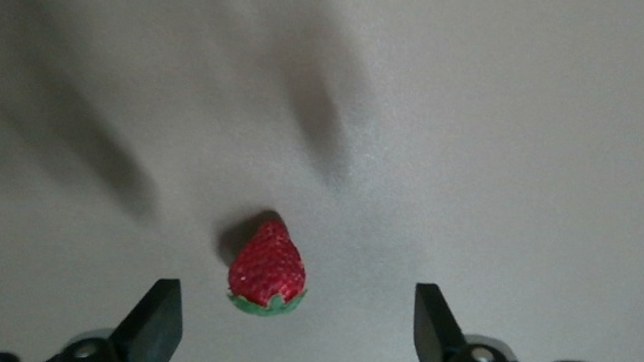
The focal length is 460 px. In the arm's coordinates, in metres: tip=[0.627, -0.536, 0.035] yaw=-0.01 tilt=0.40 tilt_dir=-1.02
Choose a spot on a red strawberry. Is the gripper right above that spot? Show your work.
Red strawberry: at (267, 272)
Spot straight below the gripper: (291, 286)
Gap right in the picture ~ -0.009 m
Gap up in the picture ~ 0.006 m
Picture right, in the arm's axes = (cos(yaw), sin(yaw)) = (cos(-0.01), sin(-0.01)) = (1.000, -0.010)
Picture up, in the arm's axes = (-sin(yaw), cos(yaw)) = (0.010, 1.000)
Move = gap right * picture right + gap up * picture up = -0.009 * (1.000, -0.010) + 0.006 * (0.010, 1.000) = (-0.009, 0.006) m
Goal = tip + move = (0.627, -0.536) + (-0.009, 0.006) = (0.618, -0.530) m
Length of the move = sqrt((-0.009)**2 + 0.006**2) = 0.011 m
Lined up (within 0.02 m)? 0.011 < 0.02, so yes
